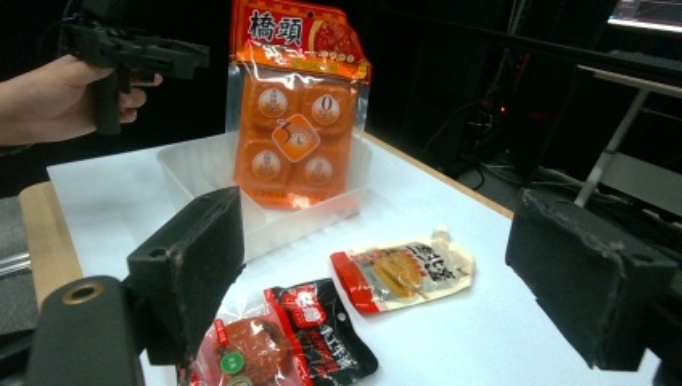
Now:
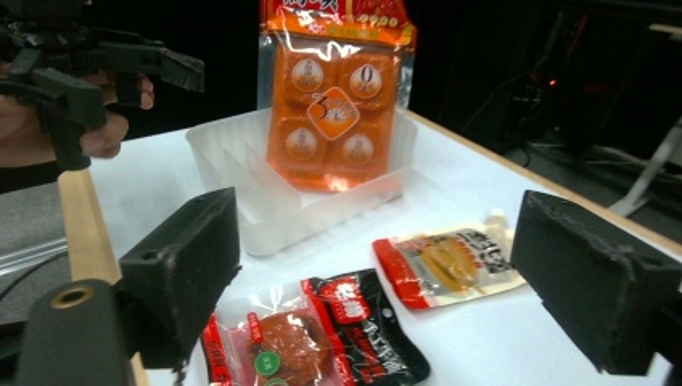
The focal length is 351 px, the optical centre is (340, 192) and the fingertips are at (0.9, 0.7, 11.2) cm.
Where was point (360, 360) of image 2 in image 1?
[316, 358]
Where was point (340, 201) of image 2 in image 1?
[301, 218]
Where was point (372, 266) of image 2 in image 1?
[329, 276]
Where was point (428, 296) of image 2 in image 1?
[379, 302]
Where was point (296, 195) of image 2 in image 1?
[261, 212]
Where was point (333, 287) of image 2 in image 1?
[294, 295]
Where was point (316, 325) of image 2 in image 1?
[277, 329]
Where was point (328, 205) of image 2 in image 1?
[291, 220]
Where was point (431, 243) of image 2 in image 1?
[383, 255]
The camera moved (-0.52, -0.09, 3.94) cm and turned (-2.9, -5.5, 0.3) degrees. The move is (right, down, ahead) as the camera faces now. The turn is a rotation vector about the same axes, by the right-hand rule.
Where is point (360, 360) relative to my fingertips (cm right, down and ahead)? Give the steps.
In image 1: (316, 358)
Lens distortion: small
Corrected for the turn = (316, 358) rotated by (2.9, 5.5, -0.3) degrees = (351, 337)
Shift in y = 337 - 360 = -23 px
Pixels from centre = 337 - 192 = 145 px
Depth = (focal length * move down - pixels from centre * move ahead) / shift = (351 * (-0.09) - 145 * 3.94) / (-23) = (-31.59 - 571.3) / (-23) = -602.89 / (-23) = 26.2 cm
Right of the camera = (x - centre x) * depth / focal length = (360 - 340) * 26.2 / 351 = 1.5 cm
Down from the camera = (y - centre y) * depth / focal length = (360 - 192) * 26.2 / 351 = 12.5 cm
Offset = (right, down, depth) - fingertips = (1.5, 12.5, 26.2) - (0.9, 0.7, 11.2) = (0.6, 11.8, 15.0) cm
Between the fingers? no
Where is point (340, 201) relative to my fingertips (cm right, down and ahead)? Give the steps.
In image 1: (301, 218)
Lens distortion: small
Corrected for the turn = (301, 218) rotated by (2.9, 5.5, -0.3) degrees = (335, 200)
Shift in x = 335 - 340 = -5 px, too small to triangulate
Estimated depth: about 36.6 cm
Right of the camera = (x - centre x) * depth / focal length = (340 - 340) * 36.6 / 351 = 0.0 cm
Down from the camera = (y - centre y) * depth / focal length = (201 - 192) * 36.6 / 351 = 0.9 cm
Offset = (right, down, depth) - fingertips = (0.0, 0.9, 36.6) - (0.9, 0.7, 11.2) = (-0.9, 0.2, 25.4) cm
Between the fingers? no
